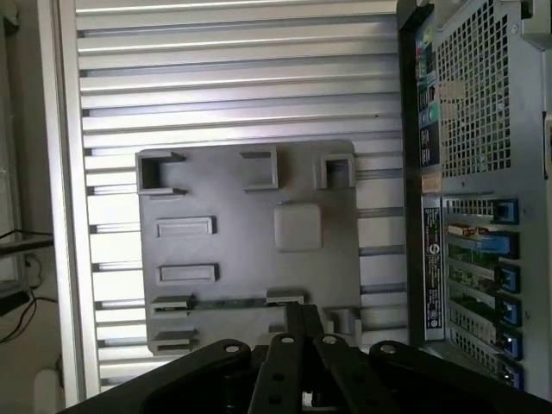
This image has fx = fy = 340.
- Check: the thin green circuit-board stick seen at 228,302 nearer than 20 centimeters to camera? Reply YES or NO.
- NO
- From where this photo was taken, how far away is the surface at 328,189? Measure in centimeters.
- 33.5 centimeters
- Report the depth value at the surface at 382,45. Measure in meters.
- 0.345 meters
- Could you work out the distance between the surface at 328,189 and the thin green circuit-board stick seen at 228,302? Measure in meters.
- 0.149 meters
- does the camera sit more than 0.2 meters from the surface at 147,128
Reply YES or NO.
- YES
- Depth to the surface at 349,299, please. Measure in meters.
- 0.343 meters
